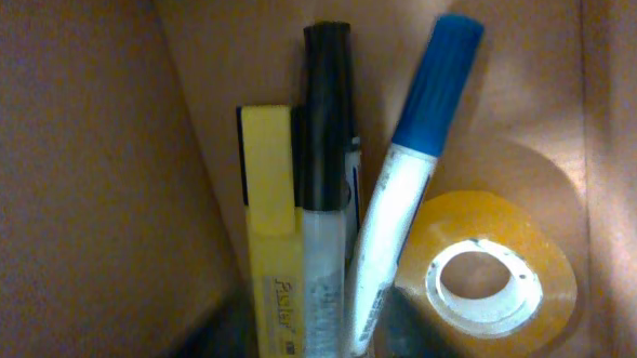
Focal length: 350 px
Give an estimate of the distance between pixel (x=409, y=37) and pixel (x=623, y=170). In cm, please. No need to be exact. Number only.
8

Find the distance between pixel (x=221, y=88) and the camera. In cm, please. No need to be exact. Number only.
13

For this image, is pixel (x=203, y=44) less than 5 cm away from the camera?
nope

